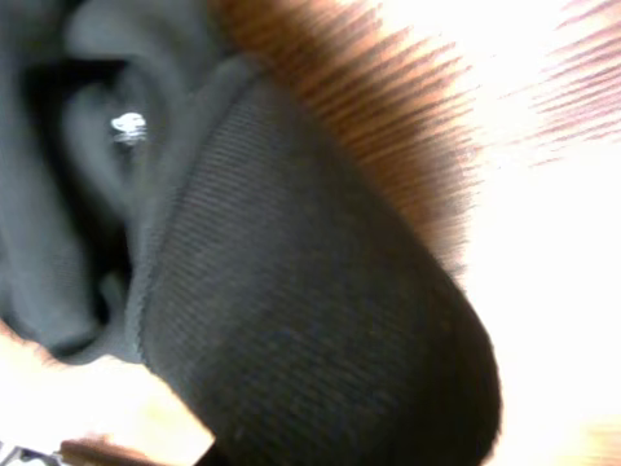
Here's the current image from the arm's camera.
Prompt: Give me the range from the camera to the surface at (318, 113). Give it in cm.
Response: About 14.2 centimeters from the camera.

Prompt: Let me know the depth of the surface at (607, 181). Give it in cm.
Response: That's 11.9 centimeters.

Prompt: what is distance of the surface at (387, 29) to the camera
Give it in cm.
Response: I'd estimate 11.9 centimeters.

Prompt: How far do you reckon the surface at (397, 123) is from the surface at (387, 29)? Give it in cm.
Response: approx 2.8 centimeters

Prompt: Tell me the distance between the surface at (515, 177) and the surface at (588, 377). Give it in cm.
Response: About 8.4 centimeters, straight-line.

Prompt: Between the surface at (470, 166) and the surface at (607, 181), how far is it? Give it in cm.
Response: About 3.5 centimeters.

